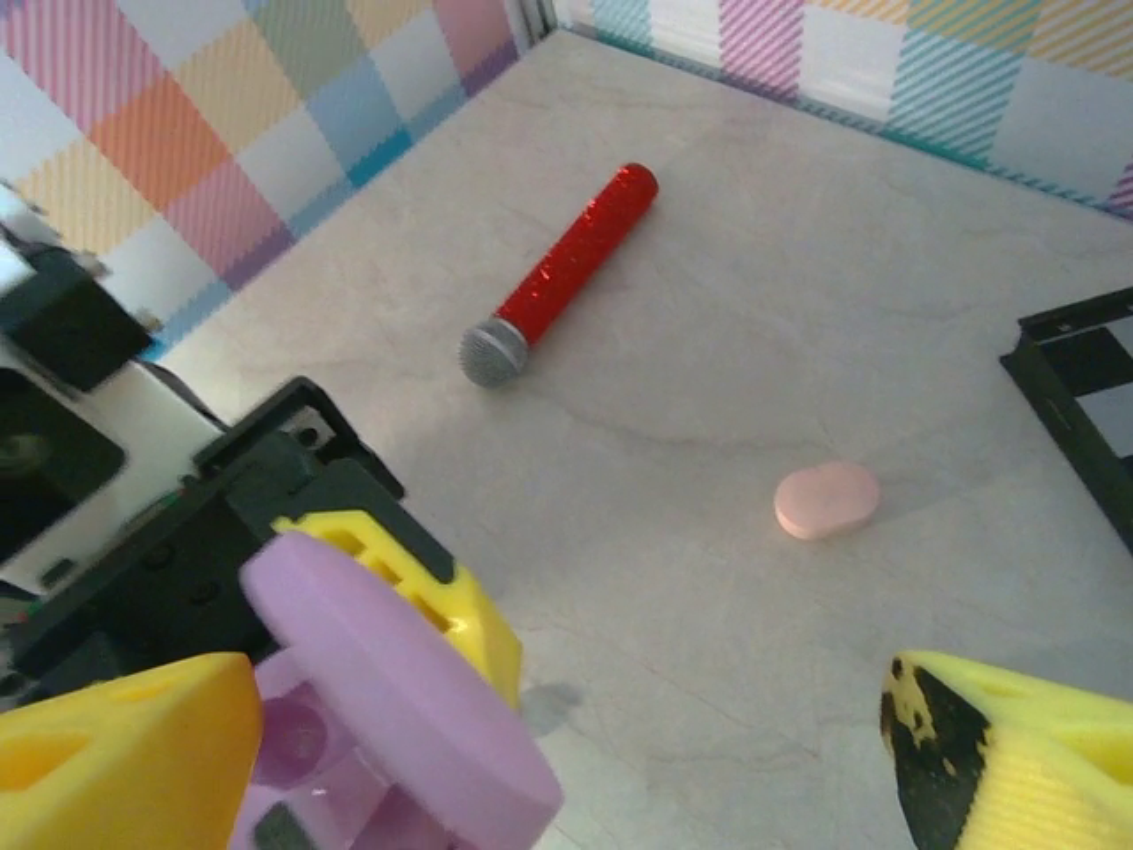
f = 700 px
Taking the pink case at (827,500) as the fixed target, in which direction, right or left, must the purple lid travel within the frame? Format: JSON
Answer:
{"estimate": "right"}
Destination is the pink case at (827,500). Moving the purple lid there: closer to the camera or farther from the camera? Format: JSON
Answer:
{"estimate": "farther"}
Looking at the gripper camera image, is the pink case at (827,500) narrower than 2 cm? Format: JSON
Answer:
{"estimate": false}
